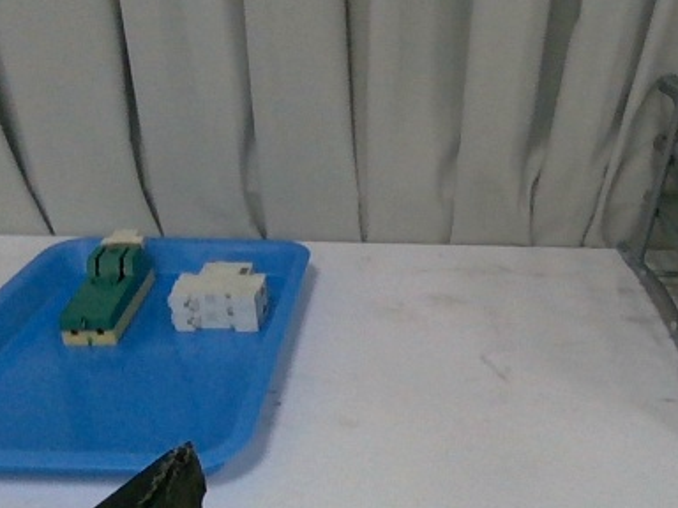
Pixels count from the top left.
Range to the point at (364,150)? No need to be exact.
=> 71 cm
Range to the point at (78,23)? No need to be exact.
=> 67 cm
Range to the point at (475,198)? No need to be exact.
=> 71 cm
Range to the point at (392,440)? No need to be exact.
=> 49 cm
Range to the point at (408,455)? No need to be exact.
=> 47 cm
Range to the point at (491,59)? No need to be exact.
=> 64 cm
